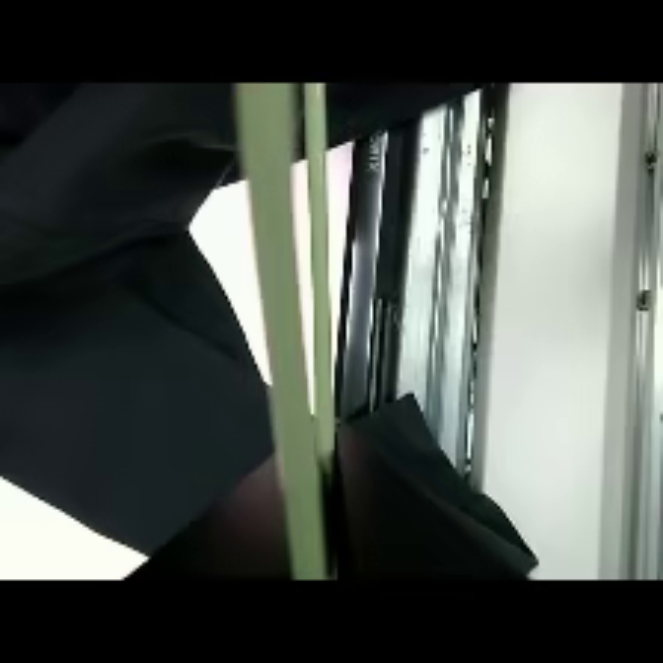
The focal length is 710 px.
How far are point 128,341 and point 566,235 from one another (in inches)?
8.42

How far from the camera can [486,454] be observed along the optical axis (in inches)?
13.23

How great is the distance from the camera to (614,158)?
1.159 feet

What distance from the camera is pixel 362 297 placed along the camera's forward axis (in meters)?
0.329

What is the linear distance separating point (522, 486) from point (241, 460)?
0.135 m

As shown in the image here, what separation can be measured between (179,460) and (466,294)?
6.02 inches

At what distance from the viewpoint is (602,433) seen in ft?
1.134

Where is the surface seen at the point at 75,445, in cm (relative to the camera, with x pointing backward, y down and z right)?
(-29.7, 4.3, -9.8)

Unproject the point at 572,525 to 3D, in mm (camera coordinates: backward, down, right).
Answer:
(-341, 88, 127)

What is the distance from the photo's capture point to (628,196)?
0.354 m

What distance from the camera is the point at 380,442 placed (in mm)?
323

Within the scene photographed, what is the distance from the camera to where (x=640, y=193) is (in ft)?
1.164

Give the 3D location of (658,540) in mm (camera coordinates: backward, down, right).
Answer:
(-342, 95, 168)

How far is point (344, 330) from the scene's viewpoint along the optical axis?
32.7 centimetres

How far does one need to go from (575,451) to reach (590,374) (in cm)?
3.8

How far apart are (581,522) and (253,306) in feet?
0.619

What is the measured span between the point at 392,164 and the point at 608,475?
18.3 centimetres

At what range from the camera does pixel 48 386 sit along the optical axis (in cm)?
29.3
